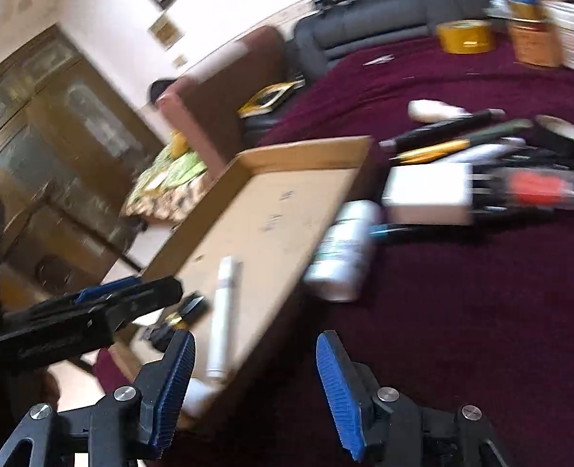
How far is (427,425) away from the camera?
62 mm

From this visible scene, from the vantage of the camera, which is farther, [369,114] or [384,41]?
[384,41]

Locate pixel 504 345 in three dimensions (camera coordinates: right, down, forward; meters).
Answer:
(0.130, 0.060, 0.131)

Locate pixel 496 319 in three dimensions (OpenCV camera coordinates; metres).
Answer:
(0.131, 0.047, 0.144)

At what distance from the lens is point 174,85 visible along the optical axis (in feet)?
3.92

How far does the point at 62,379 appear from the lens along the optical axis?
1697mm

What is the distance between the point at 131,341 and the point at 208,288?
121mm

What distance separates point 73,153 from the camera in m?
2.37

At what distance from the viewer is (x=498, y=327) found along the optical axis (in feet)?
0.46

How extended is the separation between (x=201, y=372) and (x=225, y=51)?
63.20 inches

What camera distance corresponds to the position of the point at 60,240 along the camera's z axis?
227.5 cm

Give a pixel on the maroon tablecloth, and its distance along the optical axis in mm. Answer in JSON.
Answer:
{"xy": [474, 314], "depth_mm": 155}

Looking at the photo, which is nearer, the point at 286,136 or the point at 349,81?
the point at 286,136

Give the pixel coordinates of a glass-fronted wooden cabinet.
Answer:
[31,154]

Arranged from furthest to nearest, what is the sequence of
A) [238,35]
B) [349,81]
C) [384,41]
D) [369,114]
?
[238,35] > [384,41] > [349,81] > [369,114]

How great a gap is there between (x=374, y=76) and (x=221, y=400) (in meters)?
0.56

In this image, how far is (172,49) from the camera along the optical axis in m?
2.06

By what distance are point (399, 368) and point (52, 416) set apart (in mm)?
173

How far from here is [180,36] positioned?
1932 mm
